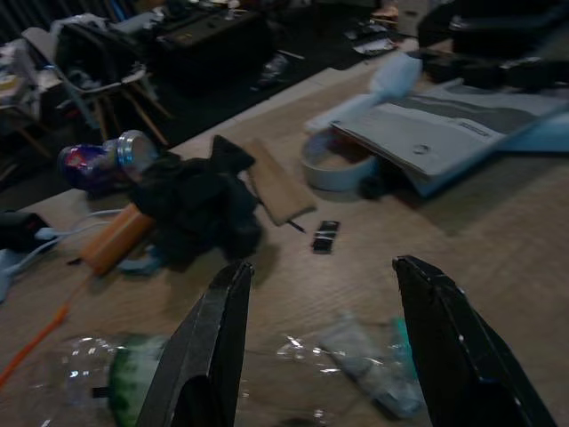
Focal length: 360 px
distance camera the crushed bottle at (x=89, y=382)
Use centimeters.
The camera is 23 cm from the crushed bottle at (x=89, y=382).
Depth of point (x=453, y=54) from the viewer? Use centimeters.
Somewhere near 44 cm.
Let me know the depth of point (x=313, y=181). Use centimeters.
Maybe 35 cm.
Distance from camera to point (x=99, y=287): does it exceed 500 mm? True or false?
False.
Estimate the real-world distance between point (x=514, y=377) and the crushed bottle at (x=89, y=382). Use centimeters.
I'd say 25 cm.
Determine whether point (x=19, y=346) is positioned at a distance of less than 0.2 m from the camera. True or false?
False.
